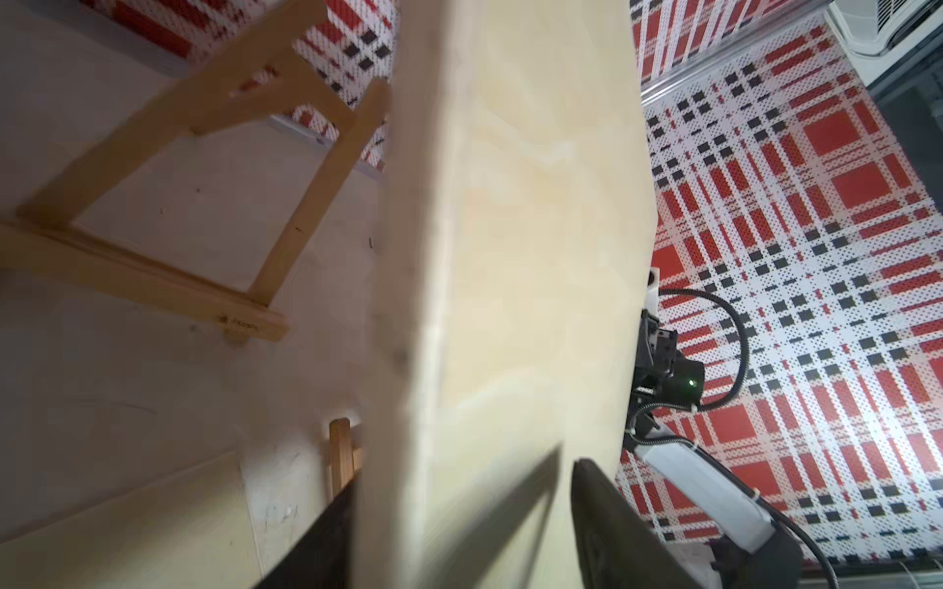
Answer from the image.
### depth of the wooden strip near (165, 289)
9.8 inches from the camera.

### Estimate how far the wooden strip near (165, 289) sits to the left or right of the gripper tips.
Best guess: 9.3 inches left.

